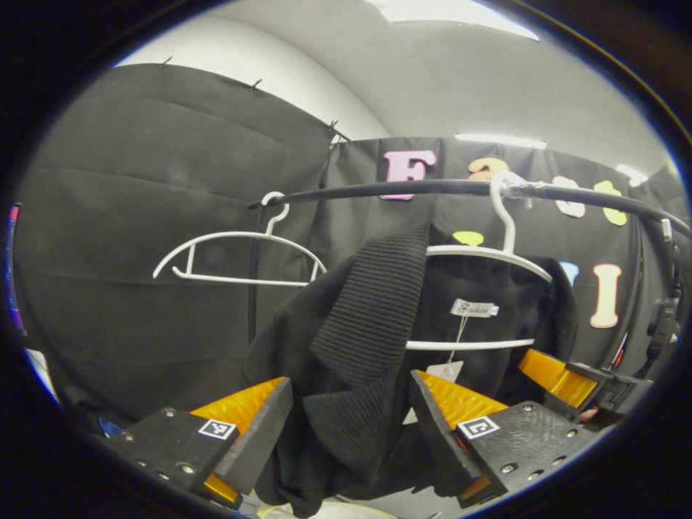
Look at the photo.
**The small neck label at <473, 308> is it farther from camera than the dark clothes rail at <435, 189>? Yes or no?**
No

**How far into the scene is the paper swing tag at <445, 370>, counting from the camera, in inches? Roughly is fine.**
8

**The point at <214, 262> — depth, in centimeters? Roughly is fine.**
87

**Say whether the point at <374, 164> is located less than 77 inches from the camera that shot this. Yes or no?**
Yes

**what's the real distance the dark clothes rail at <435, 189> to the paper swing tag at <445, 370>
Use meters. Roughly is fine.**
0.23

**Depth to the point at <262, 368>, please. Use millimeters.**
155

